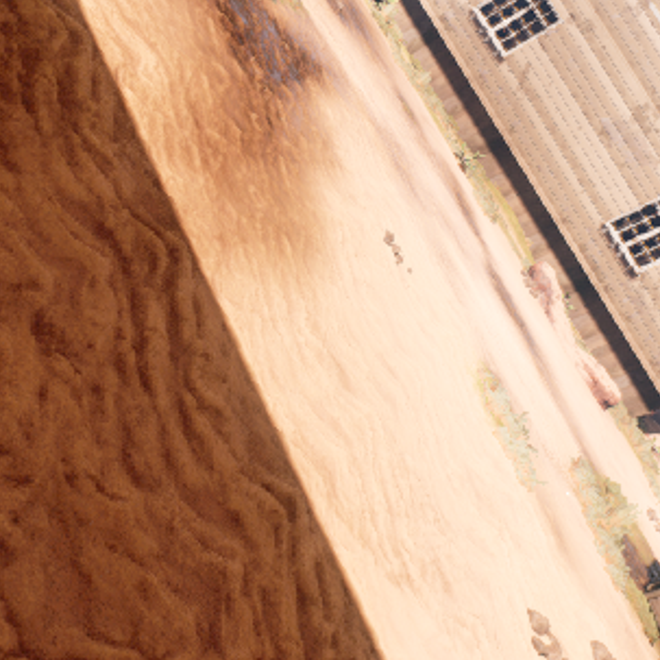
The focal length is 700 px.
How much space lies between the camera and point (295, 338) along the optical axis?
4530 millimetres

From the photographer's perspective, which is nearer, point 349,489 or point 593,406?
point 349,489

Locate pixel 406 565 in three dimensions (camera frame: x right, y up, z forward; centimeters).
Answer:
(41, -132, 455)

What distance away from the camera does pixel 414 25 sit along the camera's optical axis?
55.1 ft

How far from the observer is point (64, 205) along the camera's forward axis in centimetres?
302

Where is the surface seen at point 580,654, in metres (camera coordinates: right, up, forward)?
(1.95, -2.49, 6.55)

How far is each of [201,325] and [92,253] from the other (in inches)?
30.5

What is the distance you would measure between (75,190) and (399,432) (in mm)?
3098

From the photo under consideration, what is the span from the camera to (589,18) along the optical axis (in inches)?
622

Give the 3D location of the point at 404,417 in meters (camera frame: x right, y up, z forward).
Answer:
(0.52, -0.59, 5.54)

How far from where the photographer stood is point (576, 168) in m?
17.1

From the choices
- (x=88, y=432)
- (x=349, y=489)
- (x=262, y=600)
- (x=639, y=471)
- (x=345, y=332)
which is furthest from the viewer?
(x=639, y=471)

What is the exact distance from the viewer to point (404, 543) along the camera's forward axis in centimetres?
467

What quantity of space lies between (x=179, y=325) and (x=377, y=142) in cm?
615

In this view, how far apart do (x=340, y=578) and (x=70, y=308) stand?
77.3 inches

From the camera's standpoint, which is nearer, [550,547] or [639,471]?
[550,547]

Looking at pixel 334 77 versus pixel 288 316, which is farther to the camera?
pixel 334 77

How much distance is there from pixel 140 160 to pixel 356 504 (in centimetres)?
230

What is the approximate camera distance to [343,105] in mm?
8279

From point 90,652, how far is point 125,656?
0.13 m

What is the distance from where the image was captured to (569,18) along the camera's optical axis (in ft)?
52.1

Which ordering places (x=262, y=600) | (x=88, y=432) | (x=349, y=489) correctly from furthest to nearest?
(x=349, y=489) → (x=262, y=600) → (x=88, y=432)

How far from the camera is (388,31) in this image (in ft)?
50.3
